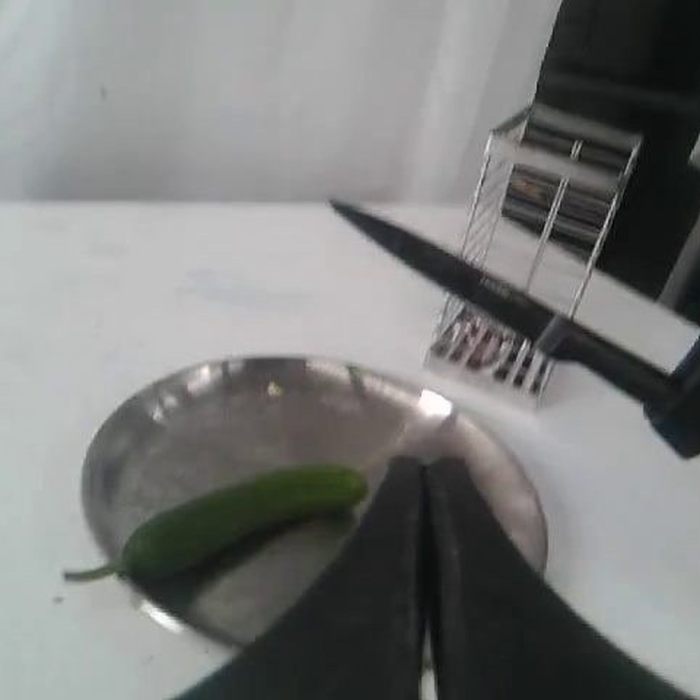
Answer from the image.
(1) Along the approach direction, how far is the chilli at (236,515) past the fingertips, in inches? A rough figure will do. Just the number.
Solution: 8
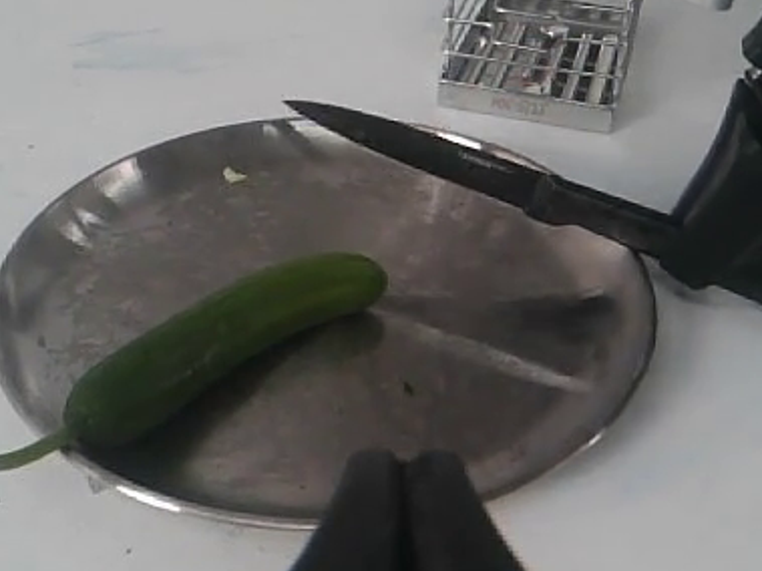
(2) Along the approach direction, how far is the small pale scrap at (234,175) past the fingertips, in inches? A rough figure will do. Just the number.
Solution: 13
